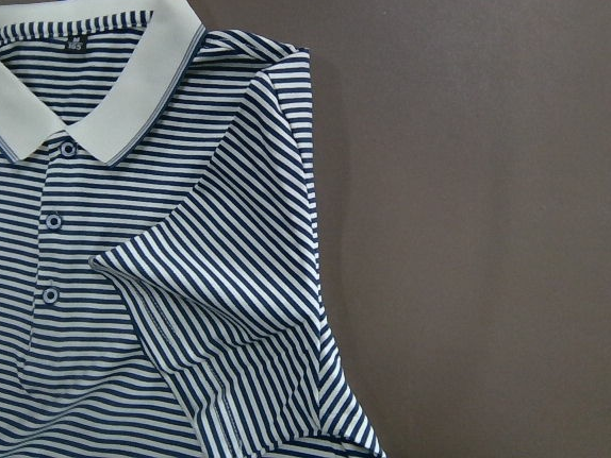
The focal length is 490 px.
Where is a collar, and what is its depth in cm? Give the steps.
Location: (15, 117)
Opposite edges: (70, 0), (90, 153)
Apparent size = sqrt((90 - 70)**2 + (153 - 0)**2) = 154 px
Actual size ~ 11.1 cm
Distance from the camera = focal length * actual size / apparent size = 490 * 11.1 / 154 = 35.3 cm
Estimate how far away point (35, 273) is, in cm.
33.1
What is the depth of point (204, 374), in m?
0.31
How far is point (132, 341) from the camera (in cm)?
31.3
